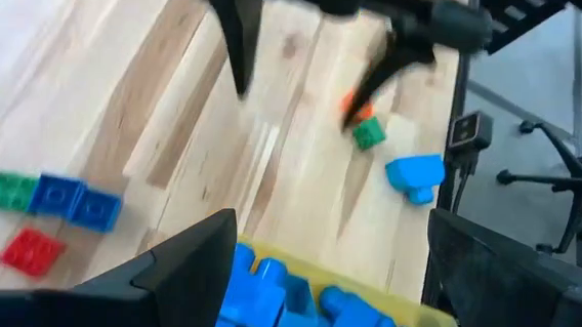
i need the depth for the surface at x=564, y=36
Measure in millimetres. About 2011 mm.
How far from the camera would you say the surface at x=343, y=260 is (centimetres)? About 37.3 cm.
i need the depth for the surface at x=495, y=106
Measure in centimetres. About 166.0 cm.
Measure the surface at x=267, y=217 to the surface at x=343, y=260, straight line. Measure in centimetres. About 10.0 cm.
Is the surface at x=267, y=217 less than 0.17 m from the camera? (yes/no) No.
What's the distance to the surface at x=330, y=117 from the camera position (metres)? About 0.415 m.
